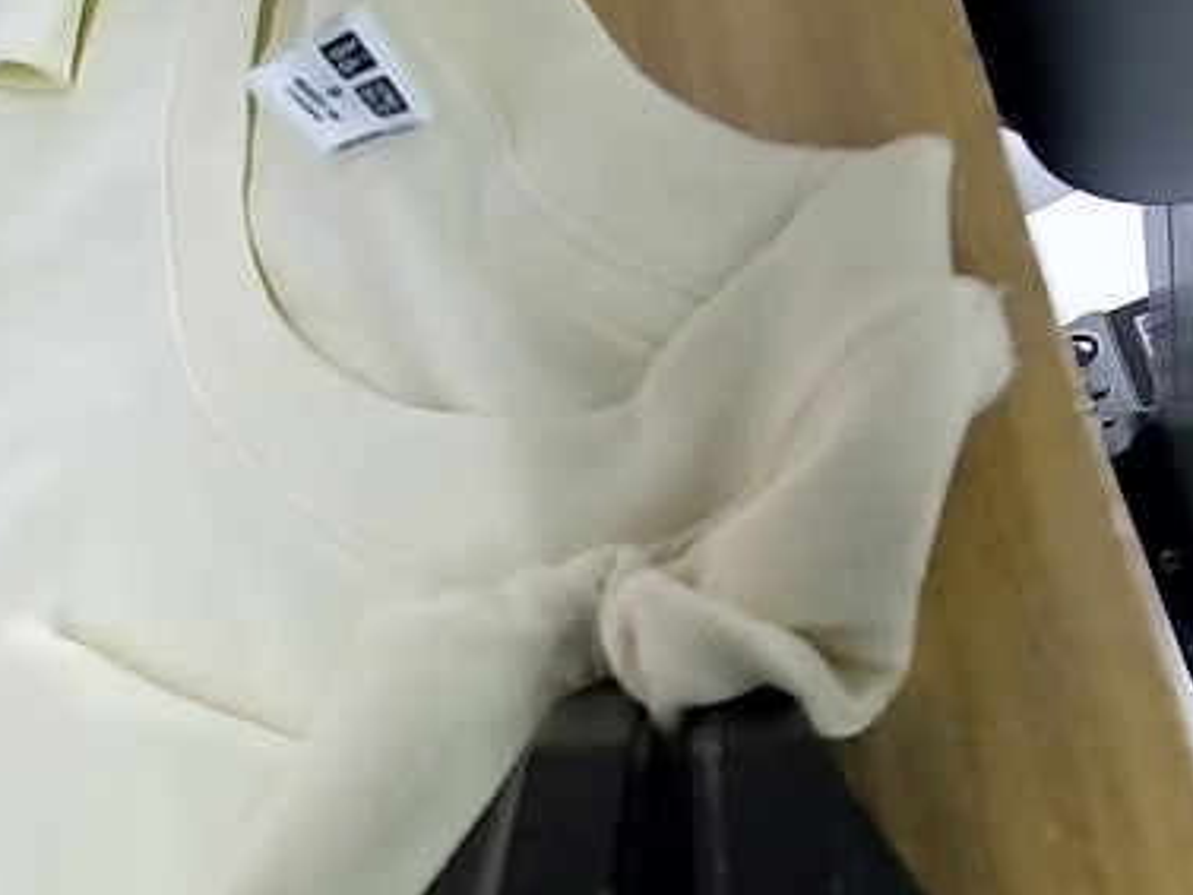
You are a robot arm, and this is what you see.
1. Would you mind estimating how wide the small white label at [330, 86] is?
About 1.7 cm.
